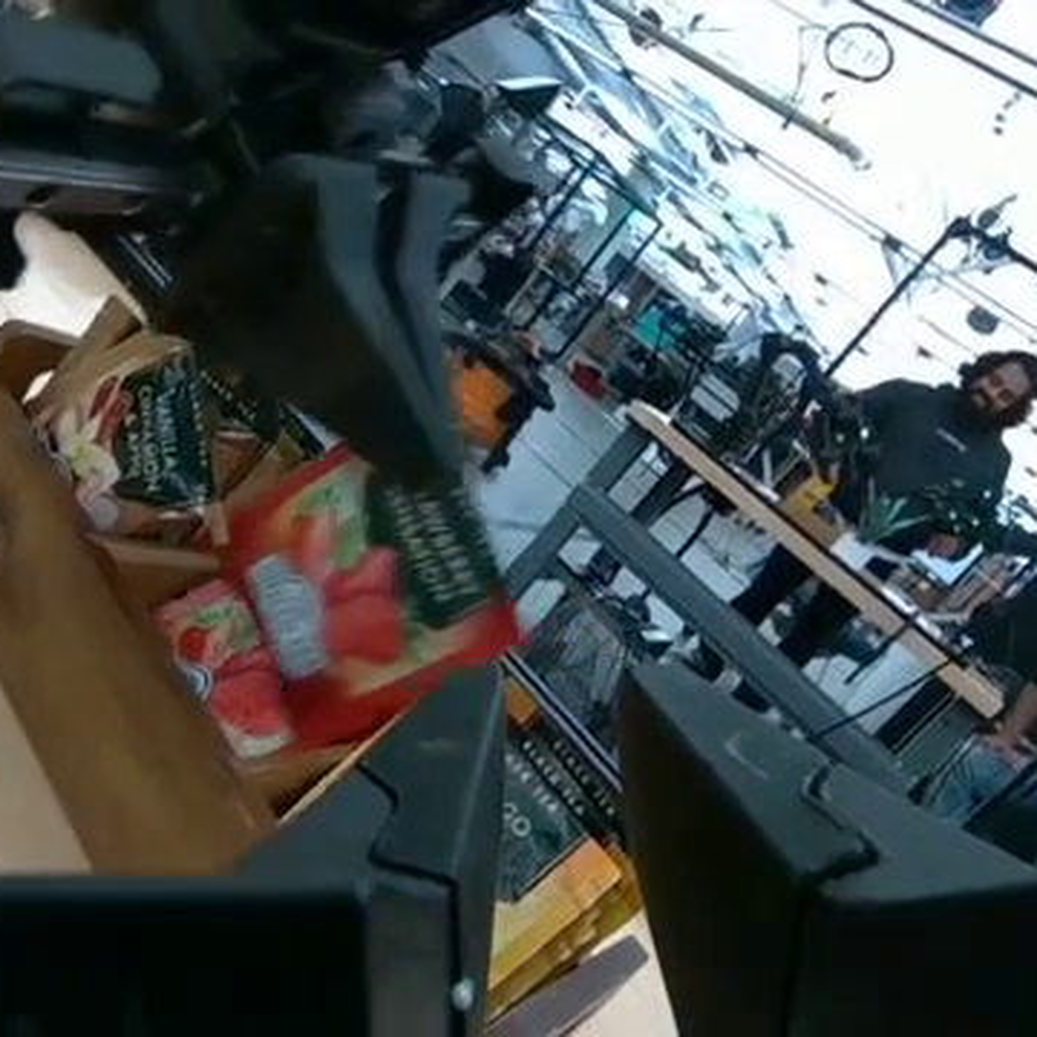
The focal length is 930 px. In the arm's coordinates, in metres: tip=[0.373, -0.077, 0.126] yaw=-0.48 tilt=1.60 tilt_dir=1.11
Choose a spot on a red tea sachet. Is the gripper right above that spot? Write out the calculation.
Red tea sachet: at (358, 551)
Spot straight below the gripper: below the picture
Offset right in the picture ≈ -0.016 m
Offset up in the picture ≈ 0.119 m
Picture right, in the arm's axes = (cos(yaw), sin(yaw)) = (cos(-0.48), sin(-0.48)) = (0.887, -0.462)
Picture up, in the arm's axes = (-sin(yaw), cos(yaw)) = (0.462, 0.887)
Move = offset right * picture right + offset up * picture up = -0.016 * (0.887, -0.462) + 0.119 * (0.462, 0.887) = (0.041, 0.113) m
Target = tip + move = (0.373, -0.077) + (0.041, 0.113) = (0.414, 0.036) m
Distance to move = sqrt(0.041^2 + 0.113^2) = 0.120 m
Lined up (within 0.02 m)? 0.120 >= 0.02, so no
